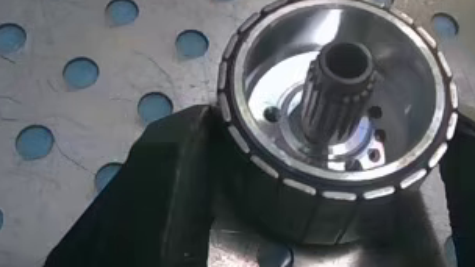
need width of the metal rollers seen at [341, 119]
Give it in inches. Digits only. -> 0.4
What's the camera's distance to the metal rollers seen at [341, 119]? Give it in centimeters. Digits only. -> 9.5
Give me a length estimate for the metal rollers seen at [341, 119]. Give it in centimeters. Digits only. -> 1.9
